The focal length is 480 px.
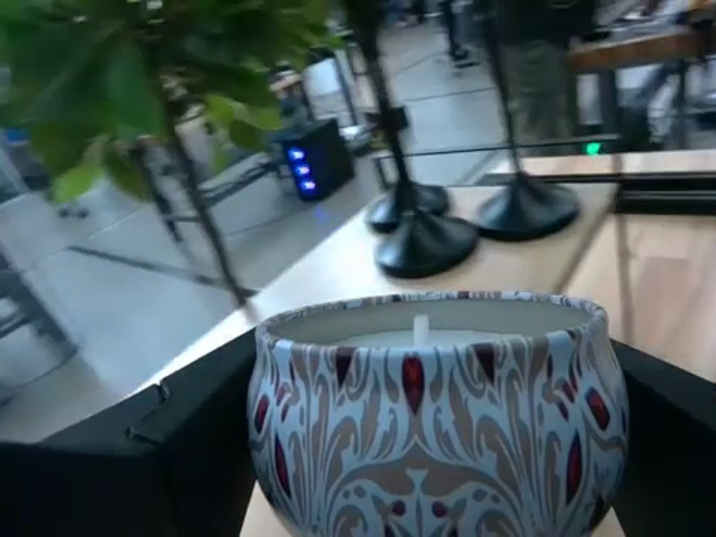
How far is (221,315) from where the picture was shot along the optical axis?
2.658 m

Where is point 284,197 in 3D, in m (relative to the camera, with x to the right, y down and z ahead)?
(-0.624, -0.603, 4.157)

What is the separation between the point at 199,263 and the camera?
3.420 meters

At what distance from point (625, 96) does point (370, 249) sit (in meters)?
1.575

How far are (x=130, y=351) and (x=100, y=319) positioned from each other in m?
0.622

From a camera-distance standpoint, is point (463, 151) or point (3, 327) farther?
point (463, 151)

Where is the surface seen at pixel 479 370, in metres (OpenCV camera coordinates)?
(0.016, 0.013, 0.061)

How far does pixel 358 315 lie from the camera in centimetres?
11.0

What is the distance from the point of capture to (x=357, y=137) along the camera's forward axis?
4208mm

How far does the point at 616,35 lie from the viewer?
4.735 ft

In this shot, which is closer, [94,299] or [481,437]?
[481,437]

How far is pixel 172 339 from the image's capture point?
2.589m

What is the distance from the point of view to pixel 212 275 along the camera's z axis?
3.165 m

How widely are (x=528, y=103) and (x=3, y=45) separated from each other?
5.229 ft

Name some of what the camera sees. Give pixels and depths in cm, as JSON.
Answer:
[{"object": "patterned candle tin", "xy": [437, 410], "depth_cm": 6.1}]

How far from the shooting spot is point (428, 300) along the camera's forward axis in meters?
0.112

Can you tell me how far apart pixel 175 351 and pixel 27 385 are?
88.1 centimetres

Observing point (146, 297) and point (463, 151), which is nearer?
point (146, 297)
